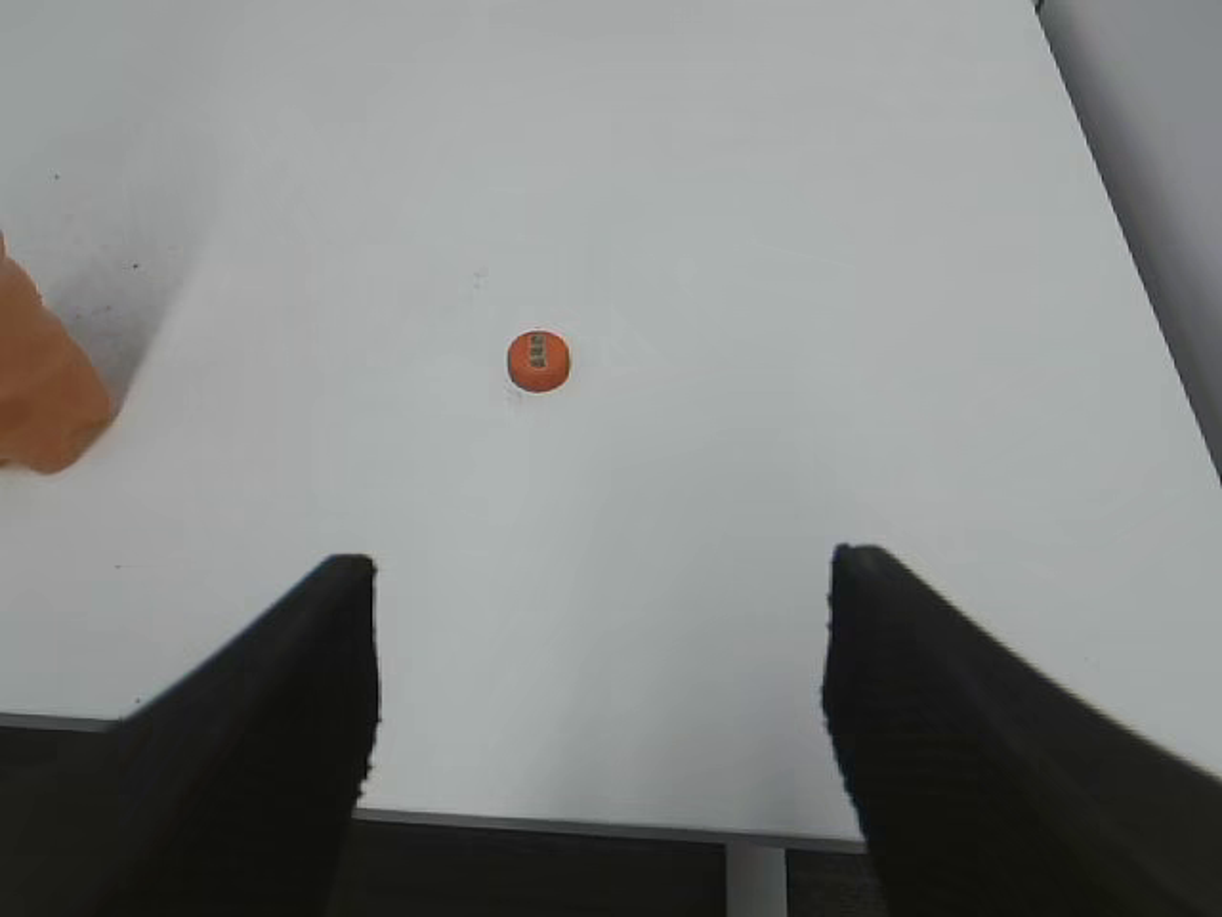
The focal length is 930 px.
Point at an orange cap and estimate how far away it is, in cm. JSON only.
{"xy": [541, 362], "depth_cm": 42.4}
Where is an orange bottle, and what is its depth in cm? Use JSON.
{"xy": [58, 409], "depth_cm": 38.0}
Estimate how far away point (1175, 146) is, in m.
0.508
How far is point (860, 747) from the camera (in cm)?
10.7
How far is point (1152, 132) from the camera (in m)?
0.526
